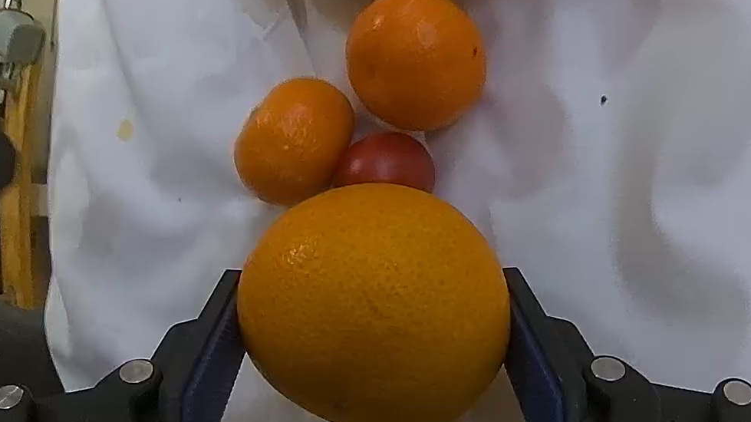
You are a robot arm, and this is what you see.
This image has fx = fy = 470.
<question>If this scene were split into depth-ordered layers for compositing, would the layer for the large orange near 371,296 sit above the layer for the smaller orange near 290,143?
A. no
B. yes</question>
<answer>B</answer>
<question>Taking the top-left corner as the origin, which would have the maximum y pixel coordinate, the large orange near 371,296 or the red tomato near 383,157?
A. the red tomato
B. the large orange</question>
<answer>B</answer>
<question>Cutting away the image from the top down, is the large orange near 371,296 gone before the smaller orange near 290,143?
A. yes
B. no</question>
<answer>B</answer>
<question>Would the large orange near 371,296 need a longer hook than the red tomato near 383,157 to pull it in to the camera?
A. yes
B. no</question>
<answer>B</answer>
